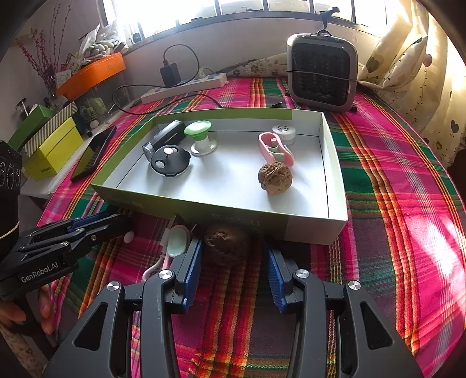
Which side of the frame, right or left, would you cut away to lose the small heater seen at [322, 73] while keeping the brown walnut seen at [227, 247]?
right
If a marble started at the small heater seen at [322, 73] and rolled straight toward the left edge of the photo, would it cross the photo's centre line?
yes
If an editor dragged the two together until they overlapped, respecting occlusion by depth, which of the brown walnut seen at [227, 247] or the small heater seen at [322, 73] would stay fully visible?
the brown walnut
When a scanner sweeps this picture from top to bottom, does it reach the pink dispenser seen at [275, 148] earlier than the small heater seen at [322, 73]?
no
